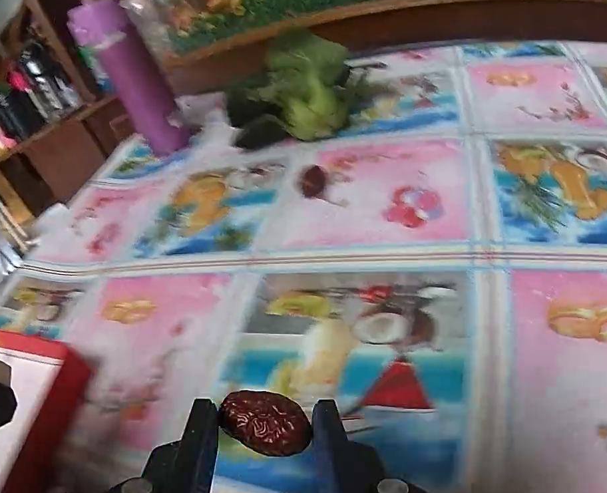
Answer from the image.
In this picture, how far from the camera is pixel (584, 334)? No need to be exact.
From where the picture was taken, pixel (584, 334) is about 158mm away.

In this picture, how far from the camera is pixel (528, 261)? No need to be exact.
From where the picture was taken, pixel (528, 261) is about 200mm away.

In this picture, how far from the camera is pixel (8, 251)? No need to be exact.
From where the picture was taken, pixel (8, 251) is about 1981mm away.

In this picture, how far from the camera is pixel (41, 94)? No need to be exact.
From where the picture was taken, pixel (41, 94) is about 1437mm away.

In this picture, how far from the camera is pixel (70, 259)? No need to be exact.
From where the picture was taken, pixel (70, 259) is about 364mm away.

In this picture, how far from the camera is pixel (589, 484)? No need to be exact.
From where the picture was taken, pixel (589, 484) is about 110mm away.

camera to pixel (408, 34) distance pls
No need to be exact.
The estimated depth of pixel (408, 34) from the camera is 1041mm.

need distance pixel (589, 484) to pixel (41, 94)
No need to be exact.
The straight-line distance between pixel (589, 484) and pixel (41, 94) is 1970mm.

